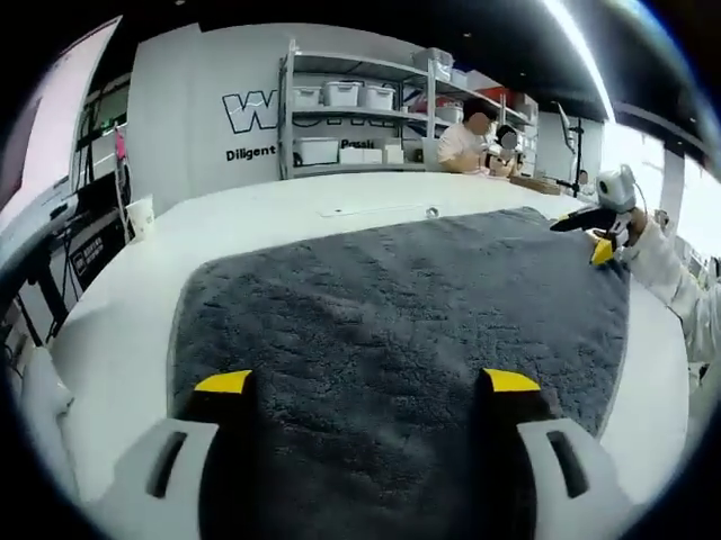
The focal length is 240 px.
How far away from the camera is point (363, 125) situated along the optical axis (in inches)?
97.63

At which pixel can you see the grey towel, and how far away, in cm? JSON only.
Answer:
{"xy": [394, 326], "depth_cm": 15.4}

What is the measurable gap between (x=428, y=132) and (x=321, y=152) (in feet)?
3.784

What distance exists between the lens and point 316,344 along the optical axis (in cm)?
13.9

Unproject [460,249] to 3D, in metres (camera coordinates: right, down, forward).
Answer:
(0.112, -0.025, 0.266)

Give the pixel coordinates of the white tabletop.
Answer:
[101, 326]

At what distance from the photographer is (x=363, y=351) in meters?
0.134

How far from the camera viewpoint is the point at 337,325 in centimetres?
15.4

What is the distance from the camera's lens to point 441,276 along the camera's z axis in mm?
211

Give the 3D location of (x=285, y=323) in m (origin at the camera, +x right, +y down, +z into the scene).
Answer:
(-0.054, 0.036, 0.154)

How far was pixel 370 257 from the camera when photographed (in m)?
0.244

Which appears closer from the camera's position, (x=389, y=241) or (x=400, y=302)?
(x=400, y=302)

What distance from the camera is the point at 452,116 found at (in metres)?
2.386

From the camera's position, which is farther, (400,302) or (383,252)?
(383,252)

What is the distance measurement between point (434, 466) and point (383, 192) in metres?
0.567

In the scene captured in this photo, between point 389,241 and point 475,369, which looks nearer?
point 475,369

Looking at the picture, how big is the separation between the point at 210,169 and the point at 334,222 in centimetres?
238.4

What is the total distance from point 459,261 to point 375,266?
0.089 meters

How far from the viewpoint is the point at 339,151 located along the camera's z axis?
212.7 cm
